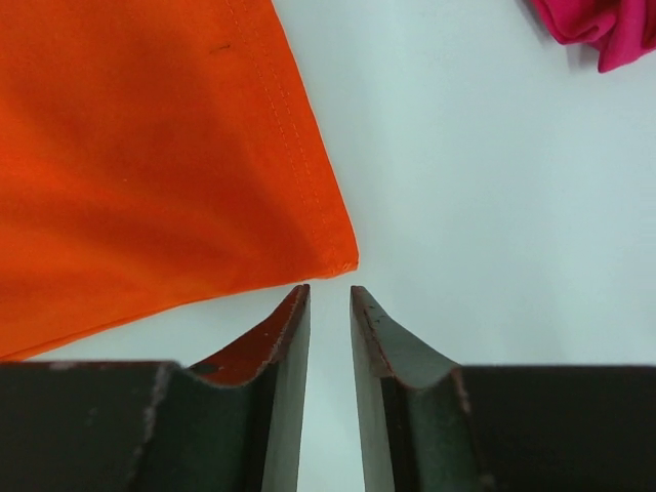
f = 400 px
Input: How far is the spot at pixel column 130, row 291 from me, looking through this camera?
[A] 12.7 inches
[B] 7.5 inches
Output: [B] 7.5 inches
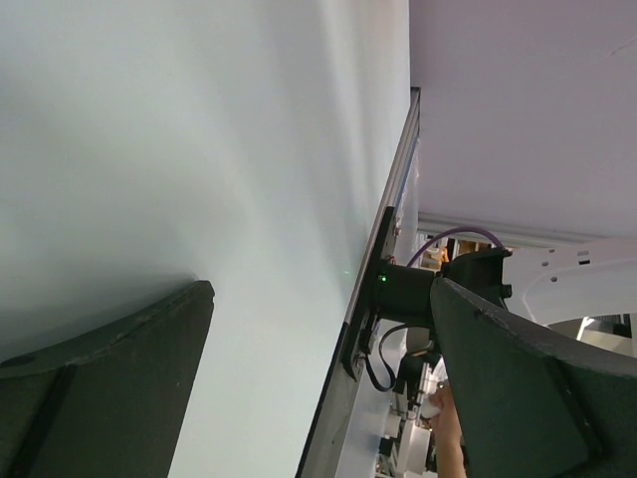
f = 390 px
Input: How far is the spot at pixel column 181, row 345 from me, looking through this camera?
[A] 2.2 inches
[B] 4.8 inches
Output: [B] 4.8 inches
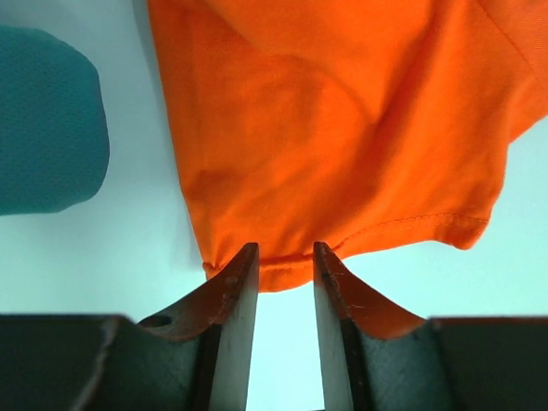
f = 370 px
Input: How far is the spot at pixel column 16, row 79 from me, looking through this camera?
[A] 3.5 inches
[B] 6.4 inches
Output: [A] 3.5 inches
